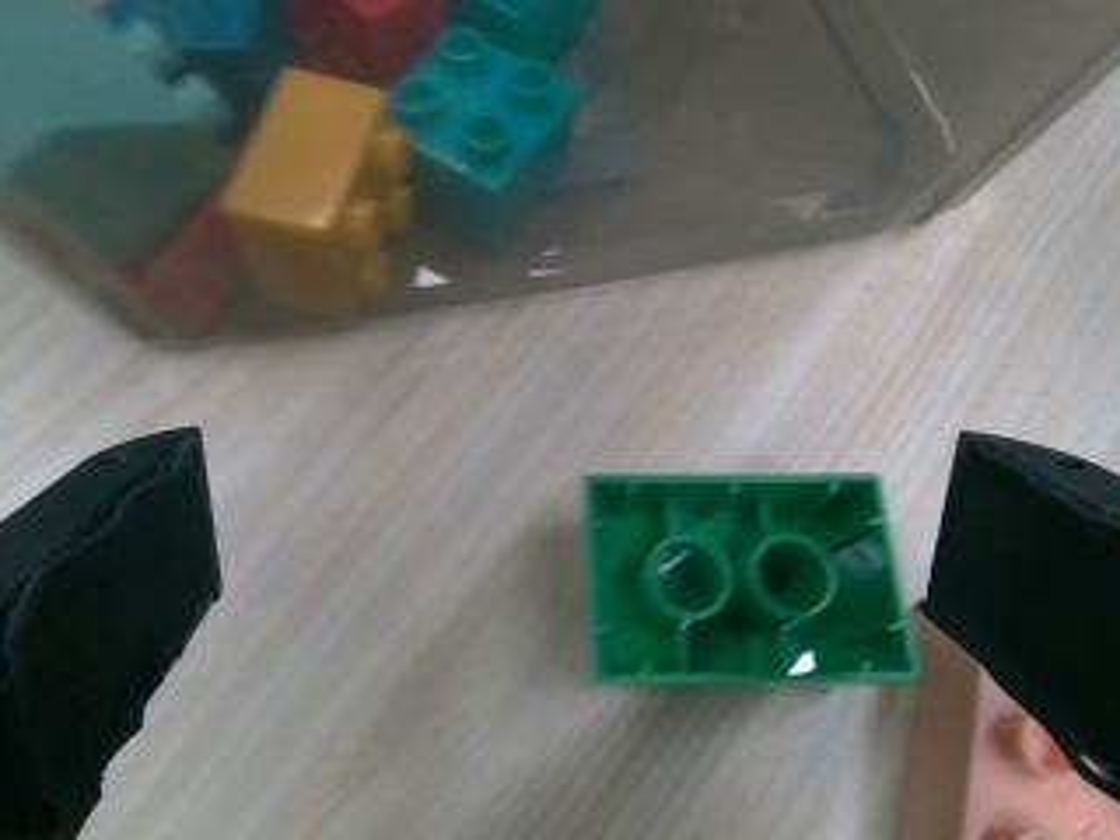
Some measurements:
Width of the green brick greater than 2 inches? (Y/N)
N
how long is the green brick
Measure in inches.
1.8 inches
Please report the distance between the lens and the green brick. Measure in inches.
4.6 inches
